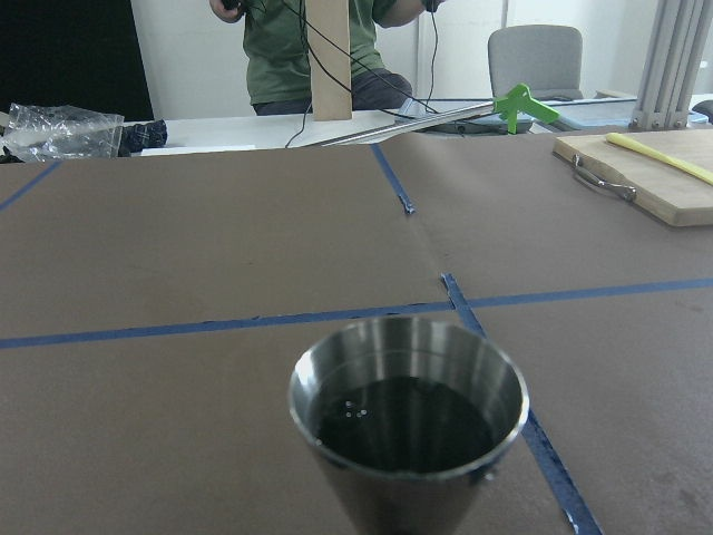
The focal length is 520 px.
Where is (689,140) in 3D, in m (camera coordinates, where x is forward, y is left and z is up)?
(0.605, -0.389, 0.152)

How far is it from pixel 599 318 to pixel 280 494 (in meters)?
0.223

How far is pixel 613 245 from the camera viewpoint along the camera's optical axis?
1.355 feet

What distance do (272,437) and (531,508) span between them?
11.8 centimetres

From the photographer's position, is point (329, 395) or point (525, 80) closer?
point (329, 395)

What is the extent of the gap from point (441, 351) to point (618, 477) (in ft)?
0.486

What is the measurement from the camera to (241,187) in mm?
555

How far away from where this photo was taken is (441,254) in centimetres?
40.8

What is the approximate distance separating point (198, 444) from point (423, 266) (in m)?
0.210

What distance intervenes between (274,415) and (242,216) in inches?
10.42

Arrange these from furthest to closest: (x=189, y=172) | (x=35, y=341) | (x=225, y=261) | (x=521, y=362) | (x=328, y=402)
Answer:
(x=189, y=172)
(x=225, y=261)
(x=35, y=341)
(x=521, y=362)
(x=328, y=402)

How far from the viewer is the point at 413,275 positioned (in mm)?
379

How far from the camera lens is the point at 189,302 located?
35.5 cm

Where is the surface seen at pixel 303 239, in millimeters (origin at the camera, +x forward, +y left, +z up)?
(439, 45, 27)

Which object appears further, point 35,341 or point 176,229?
point 176,229

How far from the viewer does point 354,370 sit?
12.8 cm

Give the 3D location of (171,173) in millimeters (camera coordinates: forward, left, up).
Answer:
(607, 218, 114)

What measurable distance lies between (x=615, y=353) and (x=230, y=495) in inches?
8.64

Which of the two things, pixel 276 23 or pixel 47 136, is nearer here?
pixel 47 136

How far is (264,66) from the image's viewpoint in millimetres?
1512

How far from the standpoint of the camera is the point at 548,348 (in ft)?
0.987

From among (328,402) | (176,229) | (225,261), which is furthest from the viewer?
(176,229)

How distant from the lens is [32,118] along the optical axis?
894 mm
